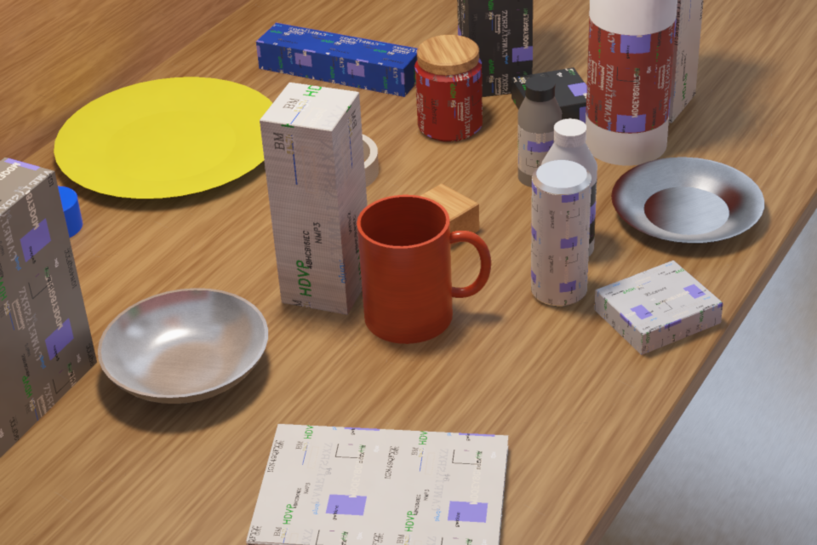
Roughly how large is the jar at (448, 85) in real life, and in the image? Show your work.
Physical span ≈ 11.5 cm
Edges: (447, 35), (450, 141)
Apparent span = √((450 - 447)² + (141 - 35)²) = 106 px
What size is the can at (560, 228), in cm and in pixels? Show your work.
Physical span ≈ 13.9 cm
Edges: (559, 306), (562, 160)
Apparent span = √((562 - 559)² + (306 - 160)²) = 146 px
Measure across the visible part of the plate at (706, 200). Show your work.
Physical span ≈ 15.0 cm
Edges: (612, 200), (763, 200)
Apparent span = 763 - 612 = 151 px
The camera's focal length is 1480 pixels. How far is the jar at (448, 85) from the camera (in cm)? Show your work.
Depth = focal length × physical span / apparent span = 1480 × 11.5 / 106 = 160.6 cm
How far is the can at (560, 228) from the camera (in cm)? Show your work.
Depth = focal length × physical span / apparent span = 1480 × 13.9 / 146 = 140.9 cm
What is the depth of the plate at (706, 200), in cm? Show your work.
Depth = focal length × physical span / apparent span = 1480 × 15.0 / 151 = 147.0 cm
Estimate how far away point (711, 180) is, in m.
1.529
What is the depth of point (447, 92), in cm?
158.3
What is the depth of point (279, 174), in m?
1.319
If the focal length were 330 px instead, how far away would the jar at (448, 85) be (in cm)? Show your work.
Depth = focal length × physical span / apparent span = 330 × 11.5 / 106 = 35.8 cm
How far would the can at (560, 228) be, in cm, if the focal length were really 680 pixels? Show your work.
Depth = focal length × physical span / apparent span = 680 × 13.9 / 146 = 64.7 cm
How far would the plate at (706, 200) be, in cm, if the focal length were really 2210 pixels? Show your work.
Depth = focal length × physical span / apparent span = 2210 × 15.0 / 151 = 219.5 cm
